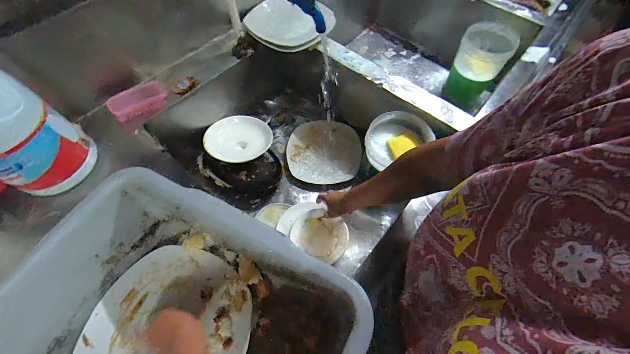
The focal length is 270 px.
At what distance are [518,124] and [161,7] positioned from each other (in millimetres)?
838

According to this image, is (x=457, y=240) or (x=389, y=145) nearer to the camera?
(x=457, y=240)

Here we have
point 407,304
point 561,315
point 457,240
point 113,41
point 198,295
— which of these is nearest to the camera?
point 561,315

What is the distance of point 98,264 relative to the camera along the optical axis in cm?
41.5

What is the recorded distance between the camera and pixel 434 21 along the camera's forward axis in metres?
1.20

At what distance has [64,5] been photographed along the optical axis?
2.123 feet

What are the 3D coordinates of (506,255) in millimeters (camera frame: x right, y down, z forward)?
(147, 61, 207)

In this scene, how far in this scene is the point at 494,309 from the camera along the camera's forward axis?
8.54 inches

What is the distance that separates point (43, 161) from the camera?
0.50 meters

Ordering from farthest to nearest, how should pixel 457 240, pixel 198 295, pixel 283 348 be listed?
pixel 198 295 > pixel 283 348 > pixel 457 240

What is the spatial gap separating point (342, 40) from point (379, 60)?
22.1 centimetres

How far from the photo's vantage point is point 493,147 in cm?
30.0

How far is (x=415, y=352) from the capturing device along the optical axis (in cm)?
27.8

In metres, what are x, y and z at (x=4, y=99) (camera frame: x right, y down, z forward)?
(-0.482, -0.121, 0.418)

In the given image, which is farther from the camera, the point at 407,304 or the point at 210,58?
the point at 210,58

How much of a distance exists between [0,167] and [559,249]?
0.75 metres

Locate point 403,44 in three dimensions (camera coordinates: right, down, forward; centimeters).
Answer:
(42.3, -63.2, 128.2)

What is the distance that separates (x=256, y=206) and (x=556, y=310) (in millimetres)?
732

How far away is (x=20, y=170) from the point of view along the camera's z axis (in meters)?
0.48

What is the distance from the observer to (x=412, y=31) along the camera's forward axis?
4.052ft

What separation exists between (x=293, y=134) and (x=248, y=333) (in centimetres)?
65.2

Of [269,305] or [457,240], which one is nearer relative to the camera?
[457,240]

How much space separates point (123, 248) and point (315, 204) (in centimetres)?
44.4
